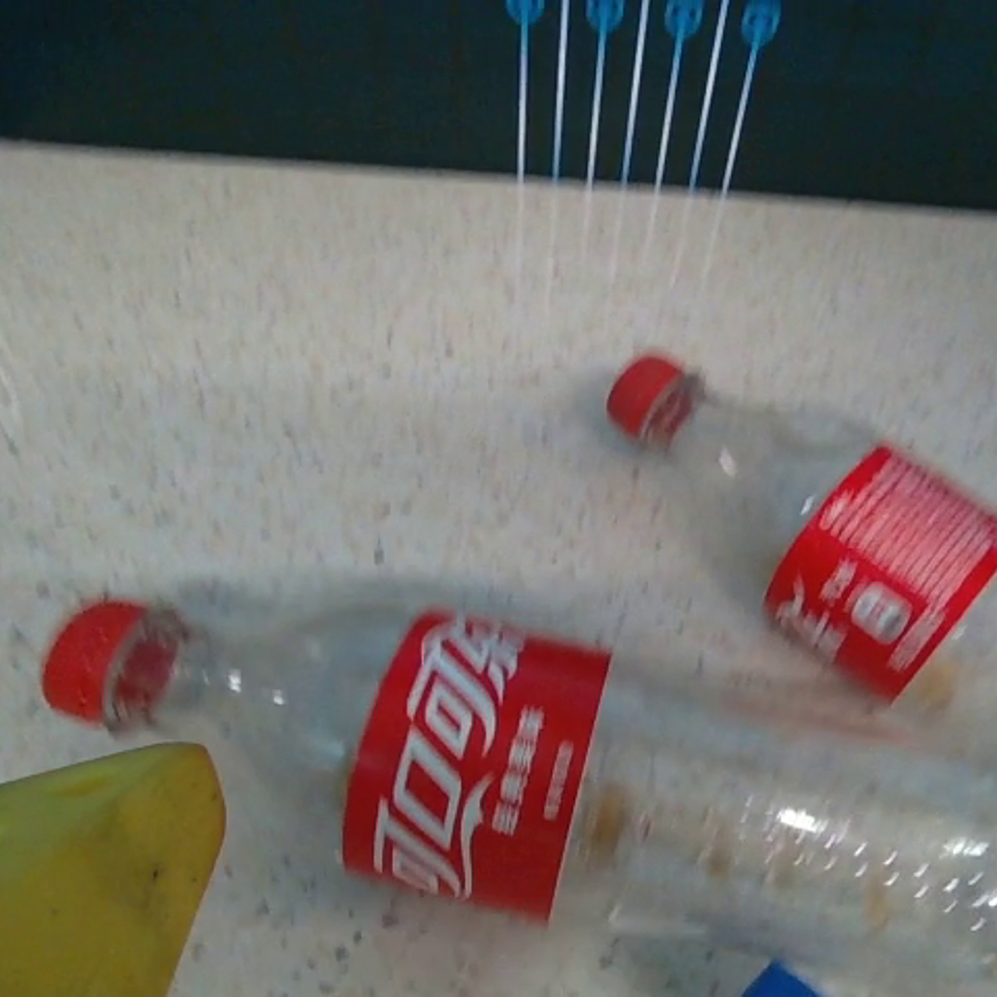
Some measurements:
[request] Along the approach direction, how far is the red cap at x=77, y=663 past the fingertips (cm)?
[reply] Roughly 7 cm ahead of the tips.
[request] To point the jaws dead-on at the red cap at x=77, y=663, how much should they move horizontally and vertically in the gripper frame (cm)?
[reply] Move the gripper 12 cm to the left and 4 cm down.
